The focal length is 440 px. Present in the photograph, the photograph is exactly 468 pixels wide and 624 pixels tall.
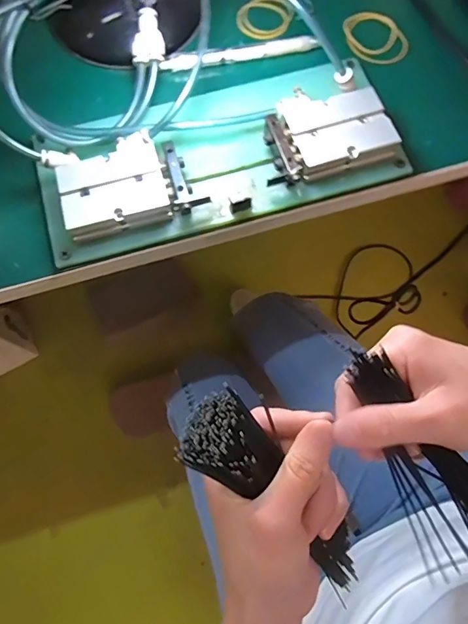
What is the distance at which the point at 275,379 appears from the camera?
1.871ft

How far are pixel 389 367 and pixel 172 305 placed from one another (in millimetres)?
888

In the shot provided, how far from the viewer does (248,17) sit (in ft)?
1.351

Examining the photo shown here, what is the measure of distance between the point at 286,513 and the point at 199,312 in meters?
0.910

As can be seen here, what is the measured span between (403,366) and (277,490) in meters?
0.087

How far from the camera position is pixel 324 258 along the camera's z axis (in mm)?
1117

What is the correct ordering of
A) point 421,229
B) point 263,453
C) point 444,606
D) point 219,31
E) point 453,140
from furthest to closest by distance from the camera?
point 421,229, point 219,31, point 453,140, point 444,606, point 263,453

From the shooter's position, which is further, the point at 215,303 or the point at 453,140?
the point at 215,303

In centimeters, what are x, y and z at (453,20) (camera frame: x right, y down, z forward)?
(19.9, -26.4, 40.1)

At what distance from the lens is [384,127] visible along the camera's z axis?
333 mm

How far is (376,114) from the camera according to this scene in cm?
33.6

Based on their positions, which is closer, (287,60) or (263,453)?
(263,453)

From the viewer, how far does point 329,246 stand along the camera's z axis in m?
1.110

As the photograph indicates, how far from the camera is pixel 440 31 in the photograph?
1.307ft

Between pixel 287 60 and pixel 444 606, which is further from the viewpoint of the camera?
pixel 287 60

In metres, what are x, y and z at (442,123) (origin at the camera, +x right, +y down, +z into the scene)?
(0.174, -0.157, 0.368)

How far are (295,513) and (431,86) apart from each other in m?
0.365

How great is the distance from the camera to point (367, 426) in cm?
20.8

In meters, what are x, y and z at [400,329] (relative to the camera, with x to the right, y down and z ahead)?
(0.087, 0.009, 0.231)

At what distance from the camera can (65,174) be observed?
0.325 metres

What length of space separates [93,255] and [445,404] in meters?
0.252

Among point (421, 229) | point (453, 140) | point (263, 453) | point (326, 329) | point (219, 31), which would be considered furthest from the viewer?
point (421, 229)

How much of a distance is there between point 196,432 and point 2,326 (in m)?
0.885
